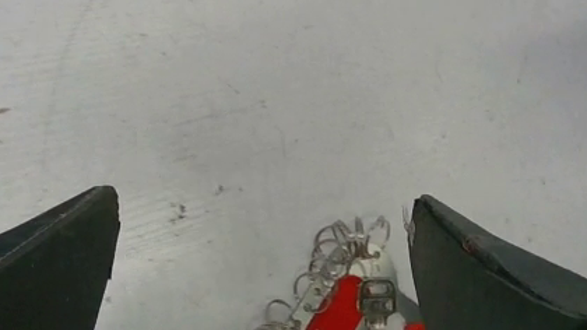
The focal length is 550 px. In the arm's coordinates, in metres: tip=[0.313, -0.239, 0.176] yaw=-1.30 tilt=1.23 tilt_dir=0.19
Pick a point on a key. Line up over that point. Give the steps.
Key: pixel (376, 301)
Going straight down, the gripper lands at: (212, 266)
Offset right in the picture ≈ 0.089 m
Offset up in the picture ≈ -0.016 m
Picture right, in the arm's axes = (cos(yaw), sin(yaw)) = (cos(-1.30), sin(-1.30)) = (0.267, -0.964)
Picture up, in the arm's axes = (-sin(yaw), cos(yaw)) = (0.964, 0.267)
Move = offset right × picture right + offset up × picture up = 0.089 × (0.267, -0.964) + (-0.016) × (0.964, 0.267) = (0.008, -0.090) m
Target = tip + move = (0.313, -0.239) + (0.008, -0.090) = (0.321, -0.329) m
Length of the move = √(0.008² + (-0.090)²) = 0.090 m
Lined up before the move (within 0.02 m)? 0.090 ≥ 0.02, so no
